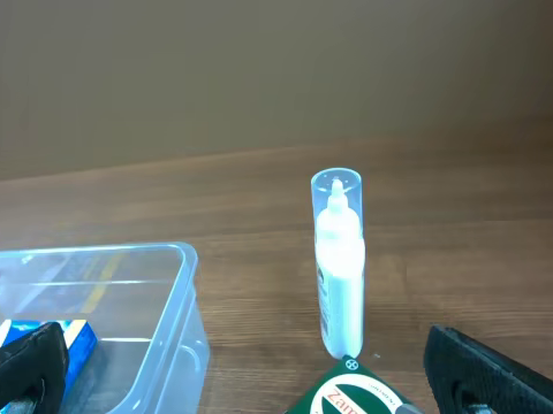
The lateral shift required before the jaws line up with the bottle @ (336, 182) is 0.045m right.
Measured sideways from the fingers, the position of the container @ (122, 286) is 0.106m left.
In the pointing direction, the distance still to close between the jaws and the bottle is 0.128m.
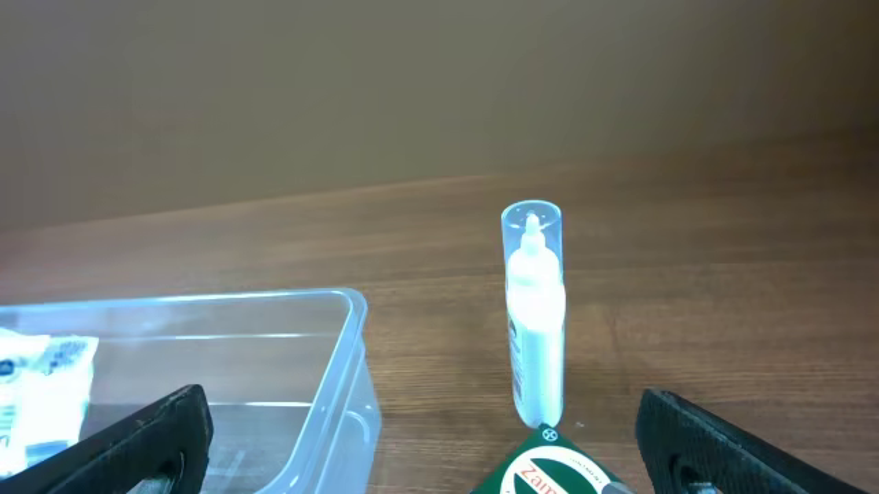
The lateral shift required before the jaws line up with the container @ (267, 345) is 0.114m left.
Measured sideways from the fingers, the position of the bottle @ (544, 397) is 0.061m right.
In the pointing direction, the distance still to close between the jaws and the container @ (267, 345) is 0.170m.
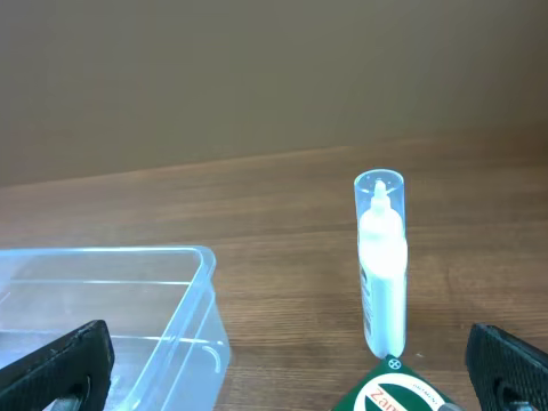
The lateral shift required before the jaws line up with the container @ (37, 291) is 0.228m left.
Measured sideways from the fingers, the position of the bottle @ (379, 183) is 0.046m right.
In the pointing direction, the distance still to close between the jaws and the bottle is 0.129m.
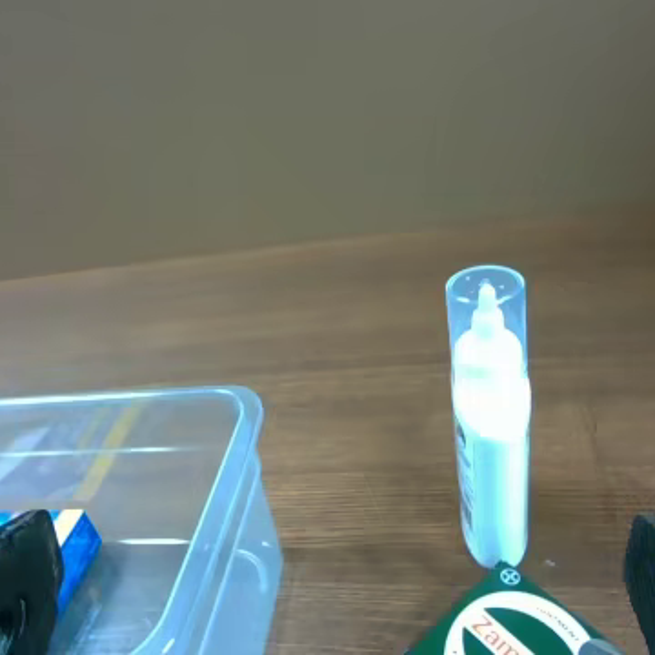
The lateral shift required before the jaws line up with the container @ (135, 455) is 0.113m left.
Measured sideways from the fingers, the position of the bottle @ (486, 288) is 0.045m right.
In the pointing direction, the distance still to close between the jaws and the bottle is 0.127m.
